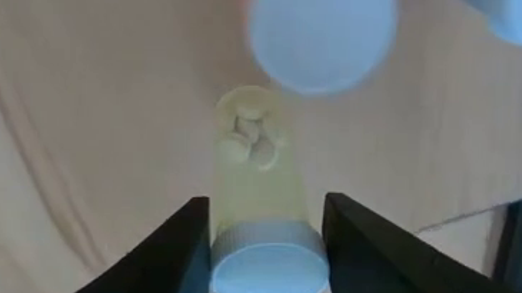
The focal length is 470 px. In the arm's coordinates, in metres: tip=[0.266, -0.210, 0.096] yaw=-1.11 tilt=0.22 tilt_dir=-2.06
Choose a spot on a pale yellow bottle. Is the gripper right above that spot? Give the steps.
Pale yellow bottle: at (252, 169)
Going straight down, the gripper lands at: (262, 215)
Offset right in the image ≈ -0.003 m
Offset up in the image ≈ 0.013 m
Image right, in the arm's axes = (cos(yaw), sin(yaw)) = (cos(-1.11), sin(-1.11)) = (0.445, -0.896)
Image up, in the arm's axes = (-sin(yaw), cos(yaw)) = (0.896, 0.445)
Move = offset right × image right + offset up × image up = -0.003 × (0.445, -0.896) + 0.013 × (0.896, 0.445) = (0.010, 0.008) m
New position = tip + move = (0.266, -0.210) + (0.010, 0.008) = (0.276, -0.202) m
Length of the move = √(0.010² + 0.008²) = 0.013 m
Lined up (within 0.02 m)? 0.013 < 0.02, so yes
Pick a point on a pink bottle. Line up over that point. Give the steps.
Pink bottle: at (321, 13)
Going straight down, the gripper lands at: (262, 215)
Offset right in the image ≈ 0.007 m
Offset up in the image ≈ 0.049 m
Image right, in the arm's axes = (cos(yaw), sin(yaw)) = (cos(-1.11), sin(-1.11)) = (0.445, -0.896)
Image up, in the arm's axes = (-sin(yaw), cos(yaw)) = (0.896, 0.445)
Move = offset right × image right + offset up × image up = 0.007 × (0.445, -0.896) + 0.049 × (0.896, 0.445) = (0.047, 0.016) m
New position = tip + move = (0.266, -0.210) + (0.047, 0.016) = (0.313, -0.194) m
Length of the move = √(0.047² + 0.016²) = 0.050 m
Lined up before moving (within 0.02 m)? 0.050 ≥ 0.02, so no
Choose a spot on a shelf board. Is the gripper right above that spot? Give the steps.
Shelf board: at (43, 92)
Going straight down, the gripper lands at: (262, 215)
Offset right in the image ≈ -0.072 m
Offset up in the image ≈ -0.013 m, ignoring height (the point only appears above the landing spot because of the viewpoint)
Image right, in the arm's axes = (cos(yaw), sin(yaw)) = (cos(-1.11), sin(-1.11)) = (0.445, -0.896)
Image up, in the arm's axes = (-sin(yaw), cos(yaw)) = (0.896, 0.445)
Move = offset right × image right + offset up × image up = -0.072 × (0.445, -0.896) + (-0.013) × (0.896, 0.445) = (-0.044, 0.059) m
New position = tip + move = (0.266, -0.210) + (-0.044, 0.059) = (0.222, -0.151) m
Length of the move = √((-0.044)² + 0.059²) = 0.074 m
Lined up (within 0.02 m)? 0.074 ≥ 0.02, so no
